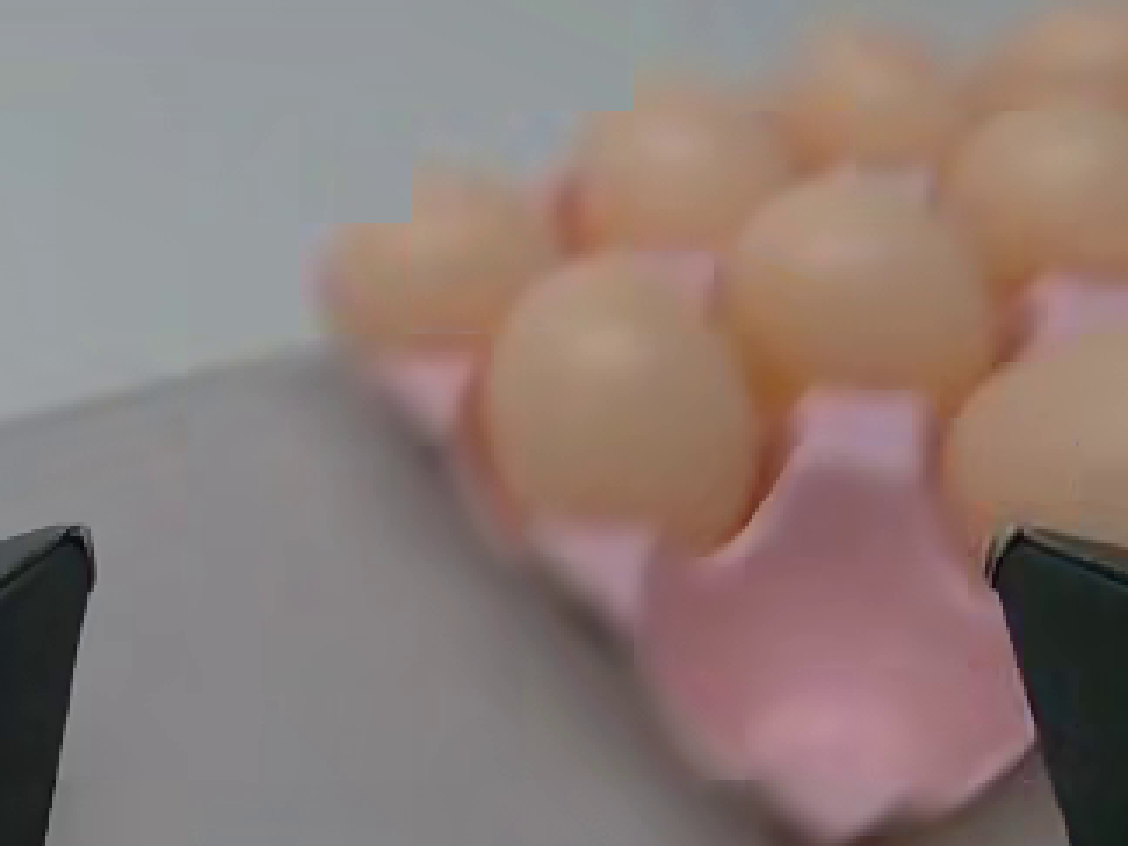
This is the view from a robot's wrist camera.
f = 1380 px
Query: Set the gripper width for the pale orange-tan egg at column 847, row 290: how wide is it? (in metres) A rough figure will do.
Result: 0.04 metres
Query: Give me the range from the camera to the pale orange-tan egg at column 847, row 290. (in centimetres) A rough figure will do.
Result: 20 centimetres
